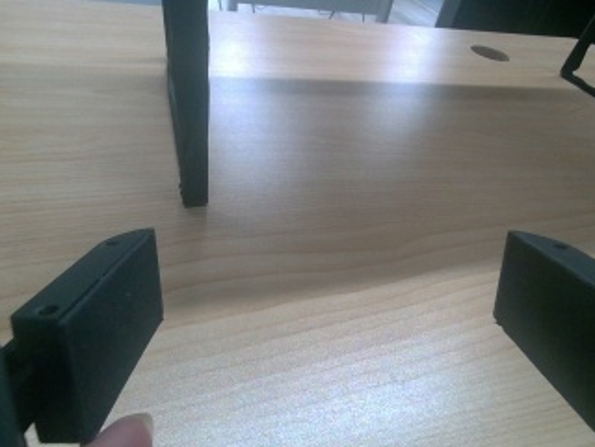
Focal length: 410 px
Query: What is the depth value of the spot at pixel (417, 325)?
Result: The camera is separated from the spot at pixel (417, 325) by 14.0cm.
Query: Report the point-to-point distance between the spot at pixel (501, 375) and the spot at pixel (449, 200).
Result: Straight-line distance, the spot at pixel (501, 375) to the spot at pixel (449, 200): 9.0cm.
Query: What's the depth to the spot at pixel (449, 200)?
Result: The depth of the spot at pixel (449, 200) is 19.7cm.
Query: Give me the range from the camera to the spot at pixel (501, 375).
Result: From the viewpoint of this photo, the spot at pixel (501, 375) is 13.0cm away.
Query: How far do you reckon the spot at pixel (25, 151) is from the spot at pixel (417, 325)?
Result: Between the spot at pixel (25, 151) and the spot at pixel (417, 325), the distance is 17.8cm.
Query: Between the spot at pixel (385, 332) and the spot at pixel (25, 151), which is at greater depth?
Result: Of the spot at pixel (385, 332) and the spot at pixel (25, 151), the one with the larger depth is the spot at pixel (25, 151).
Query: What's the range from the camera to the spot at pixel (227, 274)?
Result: The camera is separated from the spot at pixel (227, 274) by 14.3cm.
